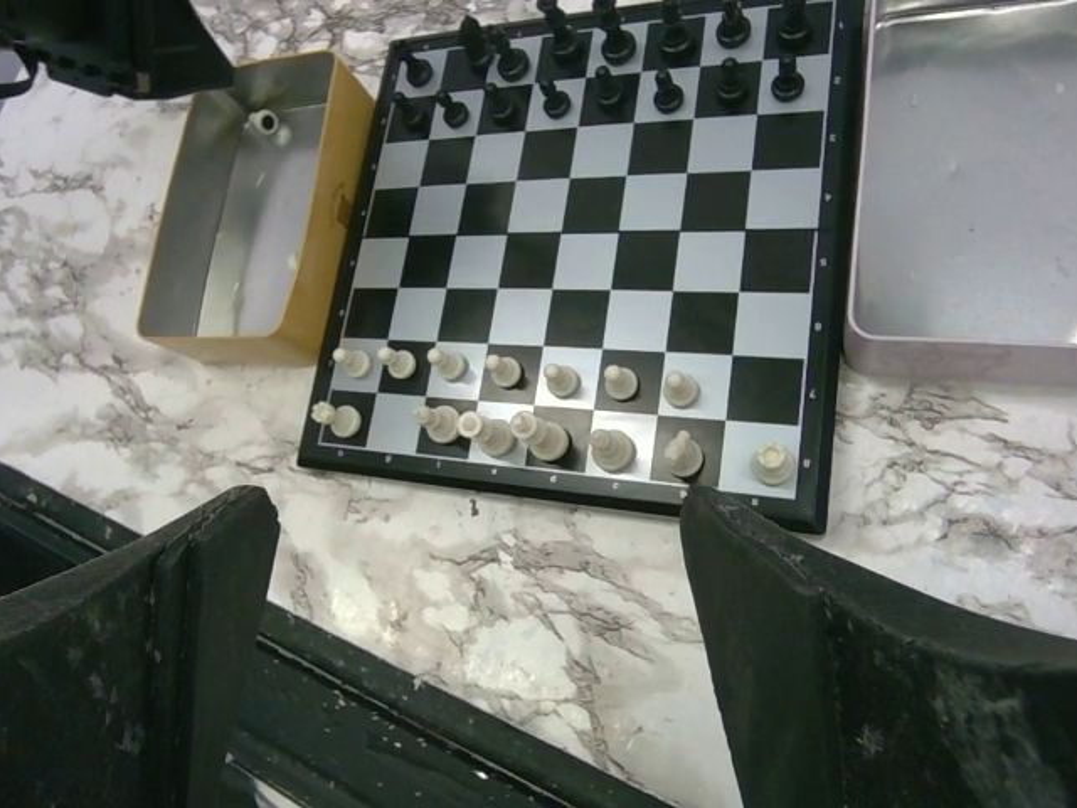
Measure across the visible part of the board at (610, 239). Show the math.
Actual size ≈ 27.8 cm
Opposite edges: (354, 209), (846, 268)
Size in the image = sqrt((846 - 354)^2 + (268 - 209)^2) = 496 px
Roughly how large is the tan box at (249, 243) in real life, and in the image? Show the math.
Actual size ≈ 20.1 cm
Opposite edges: (222, 362), (293, 55)
Size in the image = sqrt((293 - 222)^2 + (362 - 55)^2) = 315 px
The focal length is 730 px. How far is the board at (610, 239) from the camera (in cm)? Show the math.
Distance = focal length * actual size / size in the image = 730 * 27.8 / 496 = 40.9 cm
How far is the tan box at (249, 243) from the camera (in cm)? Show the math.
Distance = focal length * actual size / size in the image = 730 * 20.1 / 315 = 46.6 cm
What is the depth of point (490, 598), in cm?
37.4
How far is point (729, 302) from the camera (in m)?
0.348
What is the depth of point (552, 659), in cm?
35.5
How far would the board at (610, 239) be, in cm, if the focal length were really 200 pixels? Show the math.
Distance = focal length * actual size / size in the image = 200 * 27.8 / 496 = 11.2 cm
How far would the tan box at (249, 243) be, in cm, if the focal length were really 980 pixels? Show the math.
Distance = focal length * actual size / size in the image = 980 * 20.1 / 315 = 62.5 cm
